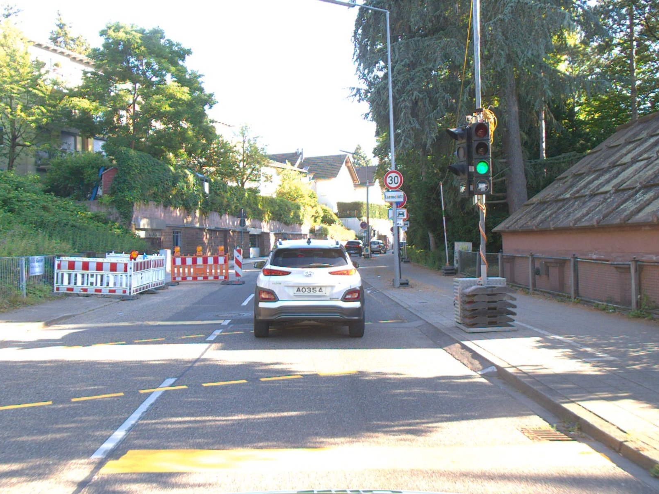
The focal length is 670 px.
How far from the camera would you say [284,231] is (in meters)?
75.4

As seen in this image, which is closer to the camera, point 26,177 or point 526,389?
point 526,389

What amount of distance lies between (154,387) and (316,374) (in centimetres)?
193

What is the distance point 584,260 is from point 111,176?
89.9 feet

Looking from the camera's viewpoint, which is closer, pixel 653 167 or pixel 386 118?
pixel 653 167

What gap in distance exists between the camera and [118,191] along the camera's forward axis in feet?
117

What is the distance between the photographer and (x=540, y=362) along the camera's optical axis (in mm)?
8098

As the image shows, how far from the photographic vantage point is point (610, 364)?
777 centimetres

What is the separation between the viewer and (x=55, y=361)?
363 inches

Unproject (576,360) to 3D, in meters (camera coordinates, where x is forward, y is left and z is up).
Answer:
(8.06, -2.96, -1.30)

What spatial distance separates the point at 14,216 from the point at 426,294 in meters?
18.6

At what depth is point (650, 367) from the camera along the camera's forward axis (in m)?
7.50

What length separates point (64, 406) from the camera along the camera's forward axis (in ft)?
21.6

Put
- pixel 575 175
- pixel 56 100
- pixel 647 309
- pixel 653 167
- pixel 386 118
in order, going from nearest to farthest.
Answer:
pixel 647 309
pixel 653 167
pixel 575 175
pixel 386 118
pixel 56 100

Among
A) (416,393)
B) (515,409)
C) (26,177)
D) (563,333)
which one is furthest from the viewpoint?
(26,177)

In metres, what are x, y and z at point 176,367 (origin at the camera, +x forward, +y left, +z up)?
(8.46, 1.95, -1.47)

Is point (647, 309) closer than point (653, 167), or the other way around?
point (647, 309)

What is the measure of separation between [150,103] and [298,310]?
32.6m

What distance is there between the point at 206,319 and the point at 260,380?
651 centimetres

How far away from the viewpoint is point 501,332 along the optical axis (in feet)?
34.4

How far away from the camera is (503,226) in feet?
73.7

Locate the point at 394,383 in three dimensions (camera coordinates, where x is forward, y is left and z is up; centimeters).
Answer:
(737, -72, -144)

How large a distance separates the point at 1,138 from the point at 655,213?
41760 mm
